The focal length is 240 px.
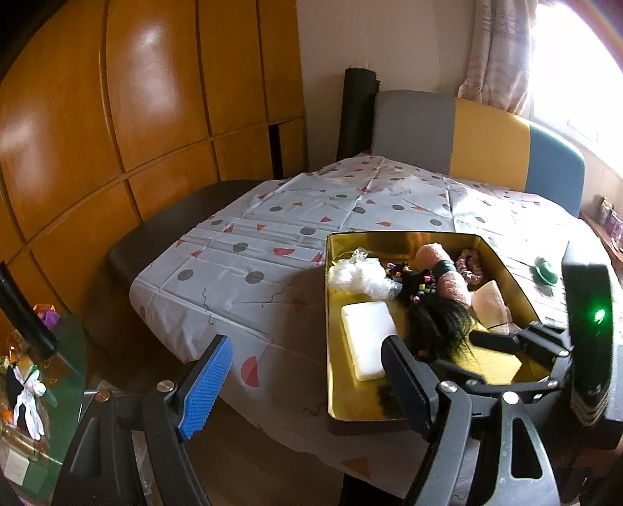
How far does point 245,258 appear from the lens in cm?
41.8

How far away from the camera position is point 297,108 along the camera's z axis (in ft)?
3.926

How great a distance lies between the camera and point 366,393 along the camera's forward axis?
21.9 centimetres

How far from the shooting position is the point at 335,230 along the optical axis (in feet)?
1.528

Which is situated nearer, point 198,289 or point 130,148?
point 198,289

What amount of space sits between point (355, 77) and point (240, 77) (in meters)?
0.571

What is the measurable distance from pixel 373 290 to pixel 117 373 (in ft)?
2.967

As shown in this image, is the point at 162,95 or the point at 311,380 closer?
the point at 311,380

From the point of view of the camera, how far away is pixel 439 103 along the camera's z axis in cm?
73.9

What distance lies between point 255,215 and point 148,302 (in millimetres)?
309

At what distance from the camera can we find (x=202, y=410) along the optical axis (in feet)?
0.248

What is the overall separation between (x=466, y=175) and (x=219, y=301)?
105.7 centimetres

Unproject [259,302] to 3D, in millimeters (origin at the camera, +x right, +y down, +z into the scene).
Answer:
(-65, 44, 331)

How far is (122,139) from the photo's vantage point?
47.4 centimetres

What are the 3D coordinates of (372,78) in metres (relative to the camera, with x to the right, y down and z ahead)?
(0.342, -0.997, 0.901)

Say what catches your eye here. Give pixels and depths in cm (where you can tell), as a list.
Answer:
- curtain (498, 51)
- patterned tablecloth (249, 249): 43.9 cm

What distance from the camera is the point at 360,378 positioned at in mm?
221

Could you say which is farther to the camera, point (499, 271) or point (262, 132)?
point (262, 132)
